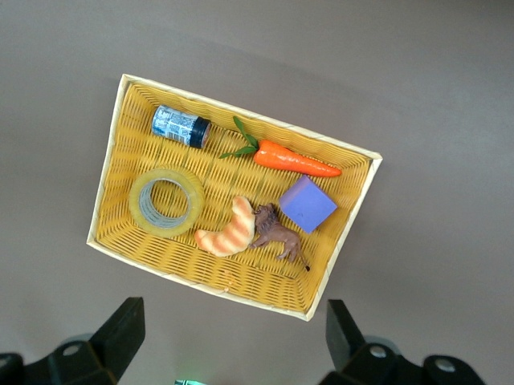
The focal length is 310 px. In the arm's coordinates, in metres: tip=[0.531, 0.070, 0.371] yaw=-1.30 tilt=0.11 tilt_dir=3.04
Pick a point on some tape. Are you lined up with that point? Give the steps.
Tape: at (154, 222)
Where the gripper would land: (258, 182)
Gap right in the image ≈ -0.170 m
Gap up in the image ≈ -0.058 m
Image right, in the arm's axes = (cos(yaw), sin(yaw)) = (cos(-1.30), sin(-1.30)) = (0.267, -0.964)
Image up, in the arm's axes = (-sin(yaw), cos(yaw)) = (0.964, 0.267)
Move = gap right · image right + gap up · image up = -0.170 · (0.267, -0.964) + (-0.058) · (0.964, 0.267) = (-0.101, 0.148) m
New position = tip + move = (0.531, 0.070) + (-0.101, 0.148) = (0.430, 0.218) m
Length of the move = √((-0.101)² + 0.148²) = 0.179 m
Lined up (within 0.02 m)? 0.179 ≥ 0.02, so no
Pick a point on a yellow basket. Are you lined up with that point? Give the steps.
Yellow basket: at (250, 277)
Where the gripper would land: (258, 182)
Gap right in the image ≈ -0.016 m
Gap up in the image ≈ -0.164 m
Image right, in the arm's axes = (cos(yaw), sin(yaw)) = (cos(-1.30), sin(-1.30)) = (0.267, -0.964)
Image up, in the arm's axes = (-sin(yaw), cos(yaw)) = (0.964, 0.267)
Move = gap right · image right + gap up · image up = -0.016 · (0.267, -0.964) + (-0.164) · (0.964, 0.267) = (-0.162, -0.028) m
New position = tip + move = (0.531, 0.070) + (-0.162, -0.028) = (0.369, 0.042) m
Length of the move = √((-0.162)² + (-0.028)²) = 0.164 m
Lined up (within 0.02 m)? 0.164 ≥ 0.02, so no
